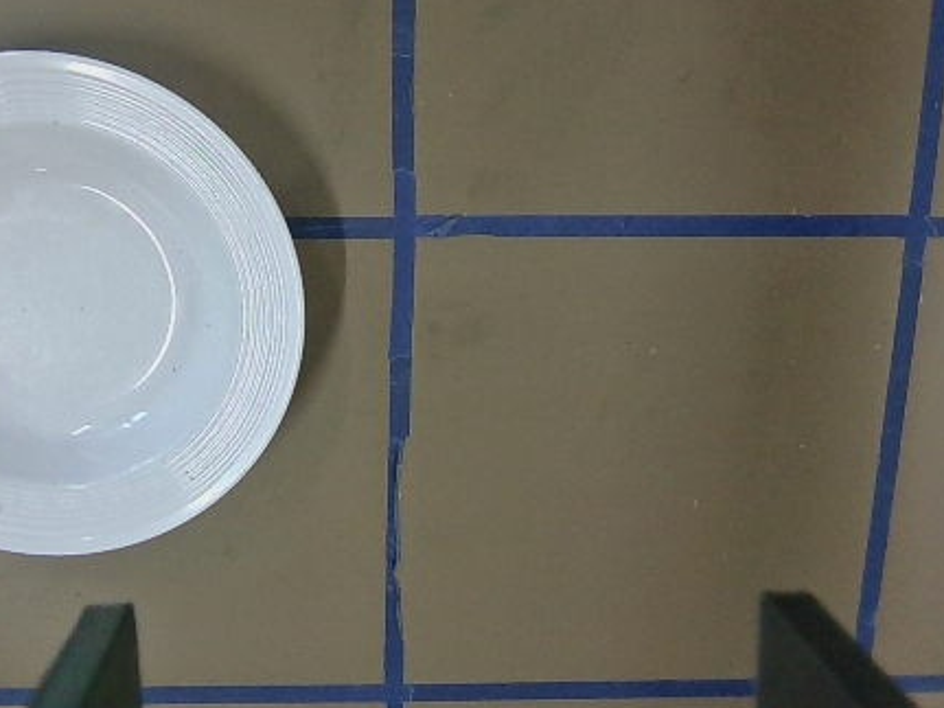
> What direction, left or right, puts the gripper in line with the round plate at (42, 286)? Tell me briefly.
The round plate at (42, 286)? left.
> How far must the end effector move forward until its tips are level with the round plate at (42, 286)? Tell me briefly.
Estimated 11.9in.
